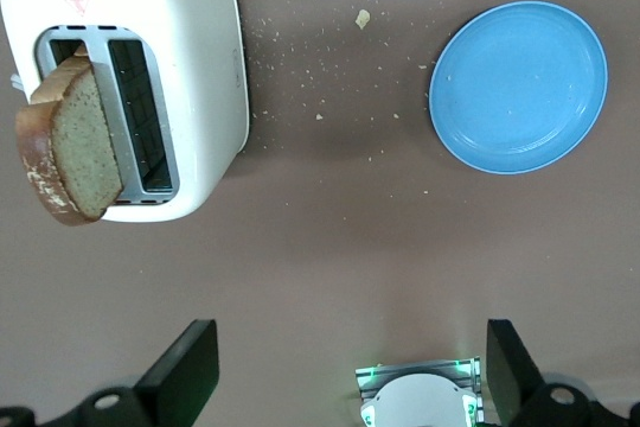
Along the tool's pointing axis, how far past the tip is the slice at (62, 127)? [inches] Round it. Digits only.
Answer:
6
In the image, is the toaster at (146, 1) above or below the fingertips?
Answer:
above
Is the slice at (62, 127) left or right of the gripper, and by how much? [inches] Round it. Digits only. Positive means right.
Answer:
-8
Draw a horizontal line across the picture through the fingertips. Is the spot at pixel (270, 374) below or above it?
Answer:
below
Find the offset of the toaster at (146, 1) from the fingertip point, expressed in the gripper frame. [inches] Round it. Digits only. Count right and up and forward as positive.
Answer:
-6, +6, +7
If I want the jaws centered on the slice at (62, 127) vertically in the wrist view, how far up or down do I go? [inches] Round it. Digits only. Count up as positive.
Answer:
+3
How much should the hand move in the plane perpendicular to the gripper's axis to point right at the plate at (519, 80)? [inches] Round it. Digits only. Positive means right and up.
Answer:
+6, +5
